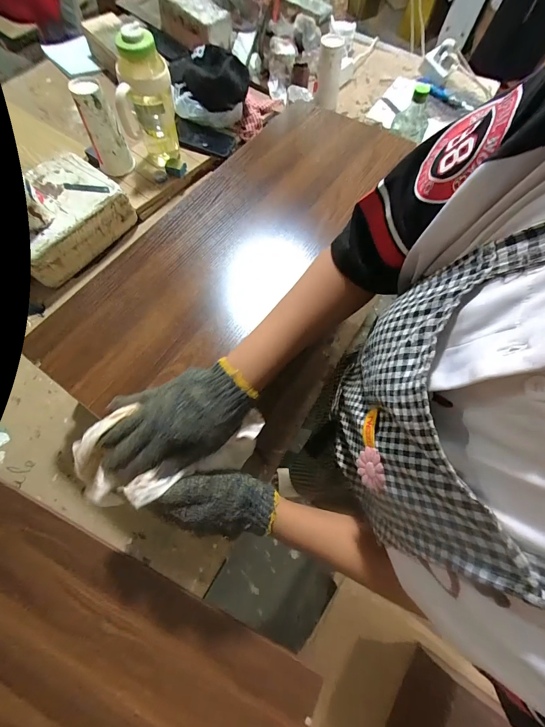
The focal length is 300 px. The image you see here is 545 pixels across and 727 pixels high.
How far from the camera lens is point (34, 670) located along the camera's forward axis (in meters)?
0.42

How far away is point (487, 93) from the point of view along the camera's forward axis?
1034mm

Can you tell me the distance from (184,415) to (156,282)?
237 mm

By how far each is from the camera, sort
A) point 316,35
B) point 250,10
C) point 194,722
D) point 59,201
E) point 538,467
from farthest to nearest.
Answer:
point 250,10 → point 316,35 → point 59,201 → point 194,722 → point 538,467

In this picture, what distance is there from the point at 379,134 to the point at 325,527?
0.70 metres

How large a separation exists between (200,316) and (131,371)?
0.12 metres

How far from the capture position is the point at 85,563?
0.47 meters

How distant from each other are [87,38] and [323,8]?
840 mm

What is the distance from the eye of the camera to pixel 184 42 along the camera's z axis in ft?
3.51

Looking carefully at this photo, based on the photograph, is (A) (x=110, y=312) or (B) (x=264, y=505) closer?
(B) (x=264, y=505)

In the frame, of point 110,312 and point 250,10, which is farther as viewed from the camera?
point 250,10

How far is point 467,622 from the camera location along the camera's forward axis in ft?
0.69

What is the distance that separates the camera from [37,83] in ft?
3.14

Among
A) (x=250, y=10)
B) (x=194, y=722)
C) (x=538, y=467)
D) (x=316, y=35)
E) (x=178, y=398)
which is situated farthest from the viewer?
(x=250, y=10)

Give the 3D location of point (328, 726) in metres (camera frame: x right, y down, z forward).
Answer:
(0.165, 1.063, 0.892)

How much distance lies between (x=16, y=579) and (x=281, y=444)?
0.45 m

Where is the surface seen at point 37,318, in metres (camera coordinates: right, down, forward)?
(-0.515, -0.098, 0.666)

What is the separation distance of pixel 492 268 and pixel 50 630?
678 mm

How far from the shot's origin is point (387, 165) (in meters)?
0.58

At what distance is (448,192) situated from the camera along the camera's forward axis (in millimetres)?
233

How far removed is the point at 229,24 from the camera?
3.304 ft

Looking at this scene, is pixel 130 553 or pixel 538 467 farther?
pixel 130 553

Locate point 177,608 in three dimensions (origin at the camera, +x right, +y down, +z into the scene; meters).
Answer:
(-0.140, 0.361, 0.448)
